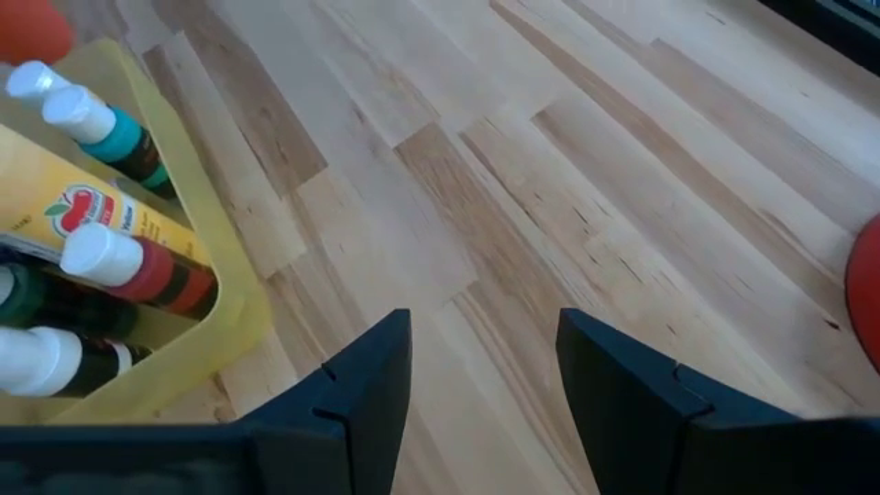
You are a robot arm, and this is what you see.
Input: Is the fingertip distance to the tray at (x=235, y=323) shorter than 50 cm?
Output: yes
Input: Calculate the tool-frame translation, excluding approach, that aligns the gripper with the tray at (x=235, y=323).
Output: left: 12.9 cm, then down: 7.1 cm
